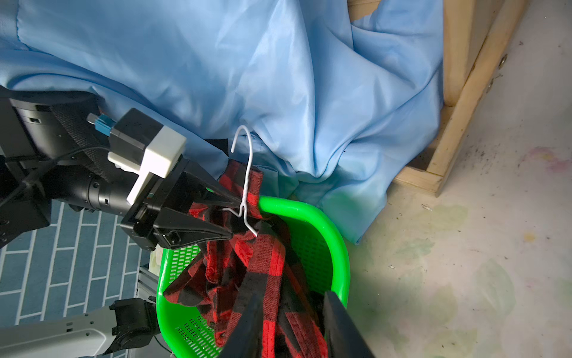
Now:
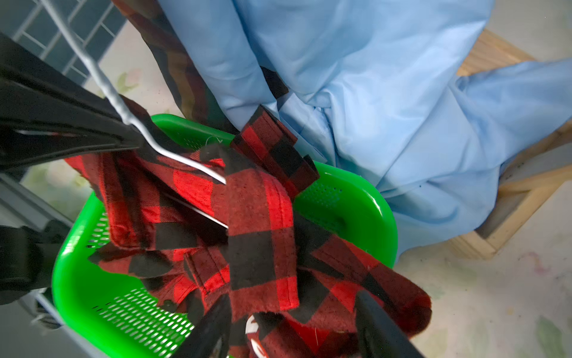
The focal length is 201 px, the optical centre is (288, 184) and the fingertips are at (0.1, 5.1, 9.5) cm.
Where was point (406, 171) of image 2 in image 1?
[327, 144]
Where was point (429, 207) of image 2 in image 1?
[360, 165]
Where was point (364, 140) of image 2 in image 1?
[286, 138]
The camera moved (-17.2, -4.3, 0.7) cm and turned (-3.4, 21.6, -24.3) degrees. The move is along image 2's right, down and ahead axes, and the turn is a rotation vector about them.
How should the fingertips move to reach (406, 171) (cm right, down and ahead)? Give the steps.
In image 1: (327, 144)
Lens distortion: small
With the camera's turn undone = (327, 144) rotated by (3.4, -21.6, 24.3) degrees = (268, 136)
Shift in x = 268 - 406 = -138 px
Pixels from centre = 268 - 288 = -20 px
Depth = (focal length * move right - pixels from centre * move ahead) / shift = (201 * (-17.2) - (-20) * 0.7) / (-138) = (-3457.2 - (-14)) / (-138) = -3443.2 / (-138) = 25.0 cm
Right of the camera = (x - centre x) * depth / focal length = (406 - 288) * 25.0 / 201 = 14.7 cm
Down from the camera = (y - centre y) * depth / focal length = (171 - 184) * 25.0 / 201 = -1.6 cm
From the fingertips = (right, down, depth) - fingertips = (14.7, -1.6, 25.0) - (0.1, 5.1, 9.5) = (14.6, -6.7, 15.5) cm
Between the fingers? no
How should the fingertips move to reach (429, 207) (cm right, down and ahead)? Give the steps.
In image 1: (360, 165)
Lens distortion: small
With the camera's turn undone = (360, 165) rotated by (3.4, -21.6, 24.3) degrees = (287, 169)
Shift in x = 287 - 429 = -142 px
Pixels from centre = 287 - 288 = -1 px
Depth = (focal length * move right - pixels from centre * move ahead) / shift = (201 * (-17.2) - (-1) * 0.7) / (-142) = (-3457.2 - (-0.7)) / (-142) = -3456.5 / (-142) = 24.3 cm
Right of the camera ≈ 17.1 cm
Down from the camera ≈ 2.6 cm
From the fingertips = (right, down, depth) - fingertips = (17.1, 2.6, 24.3) - (0.1, 5.1, 9.5) = (17.0, -2.5, 14.8) cm
Between the fingers? no
